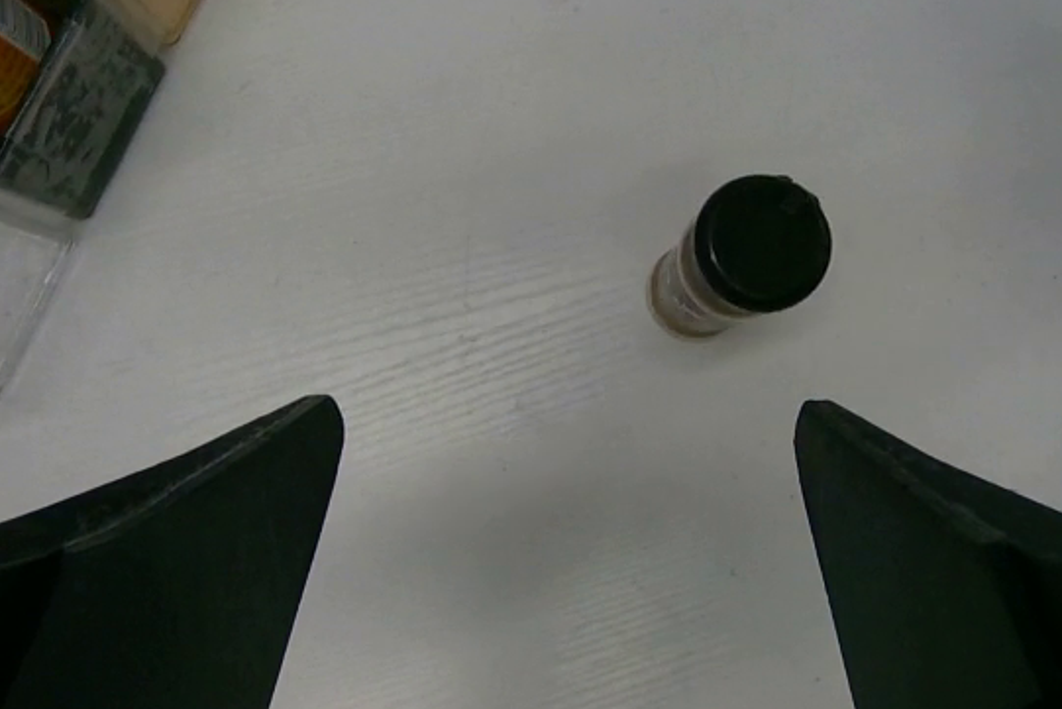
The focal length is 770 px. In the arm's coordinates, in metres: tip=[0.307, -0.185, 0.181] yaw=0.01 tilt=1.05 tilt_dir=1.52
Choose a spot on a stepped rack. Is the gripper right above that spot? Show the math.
Stepped rack: at (16, 303)
Spot straight below the gripper: (537, 436)
Error right in the picture ≈ -0.194 m
Error up in the picture ≈ 0.047 m
Picture right, in the arm's axes = (cos(yaw), sin(yaw)) = (cos(0.01), sin(0.01)) = (1.000, 0.010)
Picture up, in the arm's axes = (-sin(yaw), cos(yaw)) = (-0.010, 1.000)
Move = error right × picture right + error up × picture up = -0.194 × (1.000, 0.010) + 0.047 × (-0.010, 1.000) = (-0.194, 0.045) m
Goal = tip + move = (0.307, -0.185) + (-0.194, 0.045) = (0.113, -0.140) m
Length of the move = √((-0.194)² + 0.045²) = 0.199 m
Lined up (within 0.02 m)? 0.199 ≥ 0.02, so no
